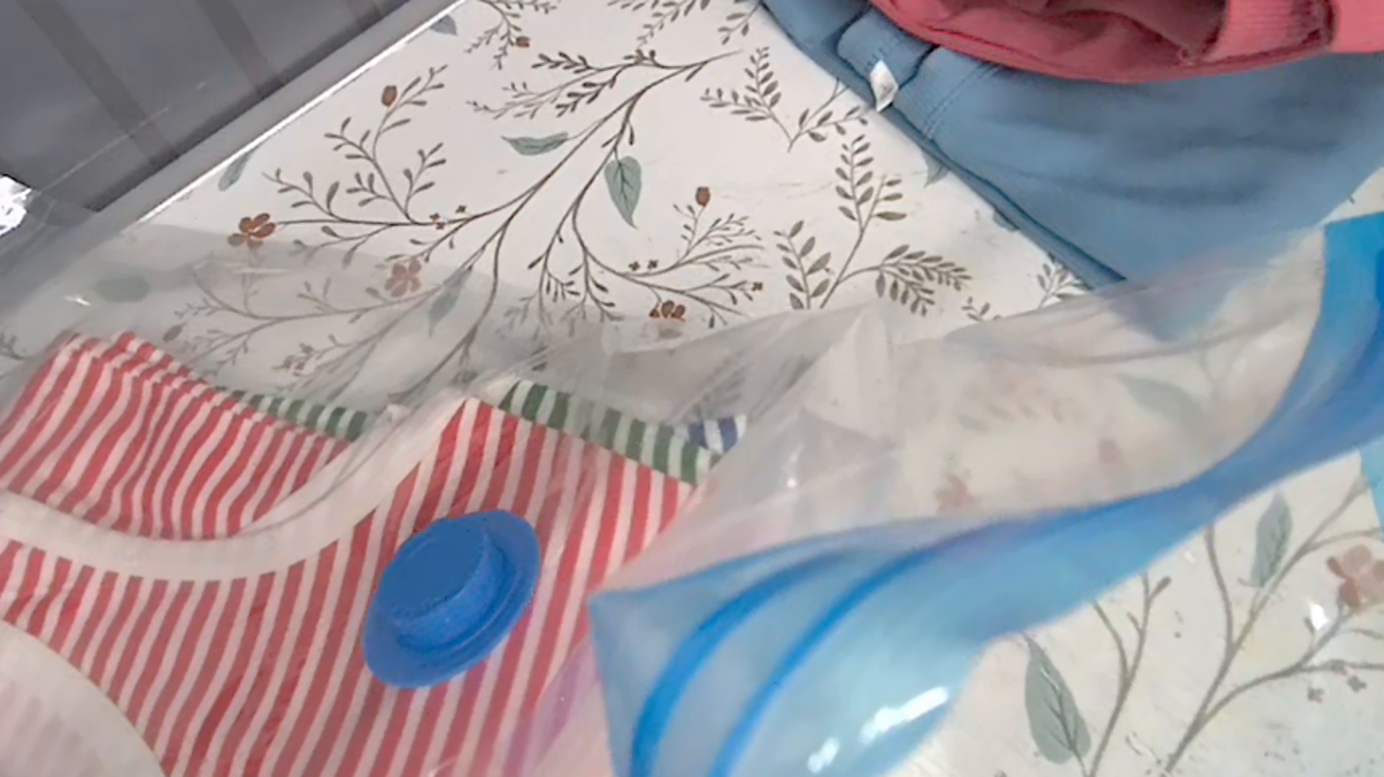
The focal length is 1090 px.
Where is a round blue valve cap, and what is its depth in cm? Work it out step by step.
Location: (447, 595)
Edges: (396, 558), (505, 639)
Apparent size = √((505 - 396)² + (639 - 558)²) = 136 px
Physical size ≈ 3.8 cm
Depth = focal length · physical size / apparent size = 1090 · 3.8 / 136 = 30.5 cm
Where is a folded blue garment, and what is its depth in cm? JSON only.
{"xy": [1184, 144], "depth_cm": 35.0}
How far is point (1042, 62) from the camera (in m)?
0.359
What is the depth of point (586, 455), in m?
0.320
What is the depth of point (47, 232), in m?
0.453
